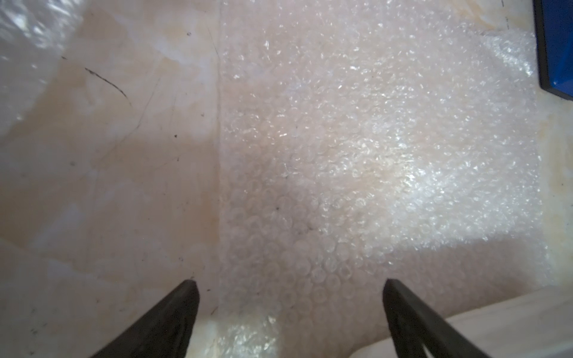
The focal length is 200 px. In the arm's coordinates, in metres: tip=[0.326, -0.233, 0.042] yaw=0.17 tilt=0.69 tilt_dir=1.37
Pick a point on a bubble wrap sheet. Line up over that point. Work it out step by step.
Bubble wrap sheet: pixel (341, 123)
Going straight down, the gripper lands at: (275, 274)
Offset right in the image ≈ 0.044 m
Offset up in the image ≈ 0.092 m
Image right, in the arm's axes = (cos(yaw), sin(yaw)) = (cos(0.17), sin(0.17)) = (0.986, 0.169)
Image up, in the arm's axes = (-sin(yaw), cos(yaw)) = (-0.169, 0.986)
Move = offset right · image right + offset up · image up = 0.044 · (0.986, 0.169) + 0.092 · (-0.169, 0.986) = (0.028, 0.098) m
Goal = tip + move = (0.326, -0.233) + (0.028, 0.098) = (0.354, -0.135) m
Length of the move = √(0.028² + 0.098²) = 0.102 m
Lined up to begin with (within 0.02 m)? 0.102 ≥ 0.02, so no
